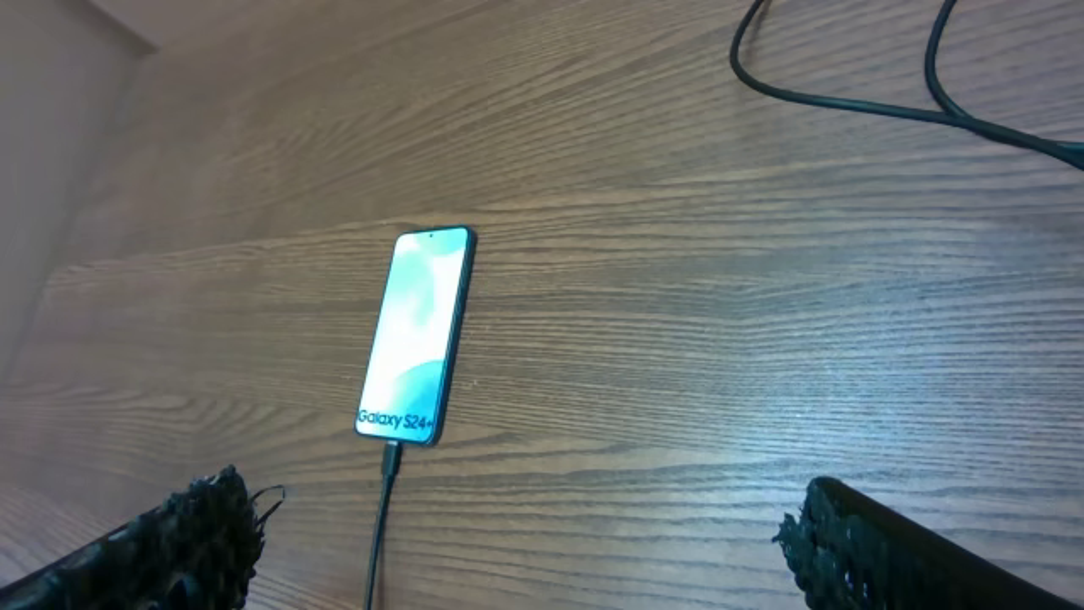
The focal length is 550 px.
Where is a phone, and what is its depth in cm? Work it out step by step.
Pixel: (415, 339)
Endpoints: (395, 439), (439, 227)
Apparent span = √((439 - 395)² + (439 - 227)²) = 217 px
Actual span ≈ 15.7 cm
Depth = focal length × actual span / apparent span = 550 × 15.7 / 217 = 39.8 cm
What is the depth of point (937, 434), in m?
0.240
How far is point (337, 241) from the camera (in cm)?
49.0
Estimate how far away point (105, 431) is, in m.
0.580
